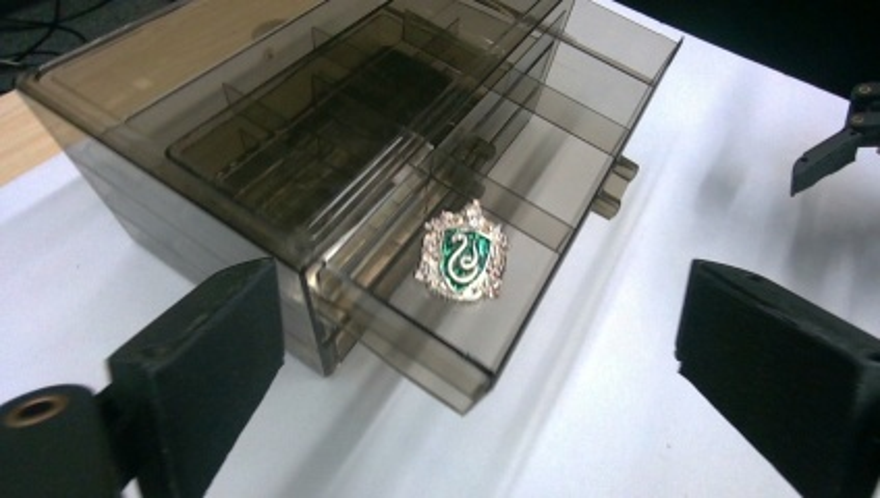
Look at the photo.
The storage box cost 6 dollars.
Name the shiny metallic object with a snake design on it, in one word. Badge
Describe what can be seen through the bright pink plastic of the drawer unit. The drawer unit's plastic isn't bright pink; it is a see-through smoky grey-brown.
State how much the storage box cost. The storage box cost 6 dollars.
Estimate the distance from the camera to the silver-and-green crest badge near x=463, y=252. (in cm) Reply in plain English. Its depth is about 17.0 centimetres.
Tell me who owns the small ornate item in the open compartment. Can't tell from the photo.
